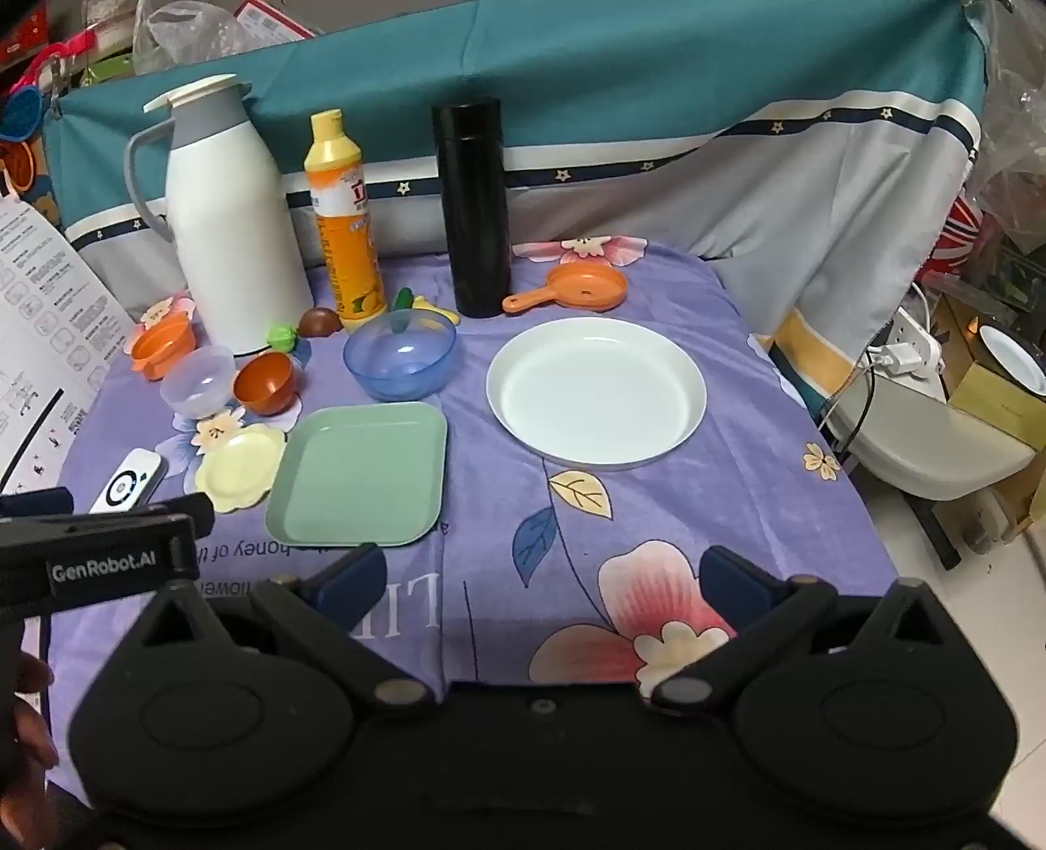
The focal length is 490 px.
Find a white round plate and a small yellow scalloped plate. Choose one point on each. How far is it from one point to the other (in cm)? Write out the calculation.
White round plate: at (595, 390), depth ≈ 42.6 cm
Small yellow scalloped plate: at (239, 468), depth ≈ 36.4 cm
Gap across the image ≈ 31.9 cm
Depth gap = 42.6 − 36.4 = 6.2 cm
Total distance = √(gap across the image² + depth gap²) = √(31.9² + 6.2²) = 32.5 cm
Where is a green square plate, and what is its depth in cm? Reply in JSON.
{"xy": [363, 475], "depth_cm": 36.5}
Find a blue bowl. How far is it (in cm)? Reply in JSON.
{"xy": [401, 354], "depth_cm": 47.1}
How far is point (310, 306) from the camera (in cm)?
52.4
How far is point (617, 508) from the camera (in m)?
0.338
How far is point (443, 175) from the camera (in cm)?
41.2
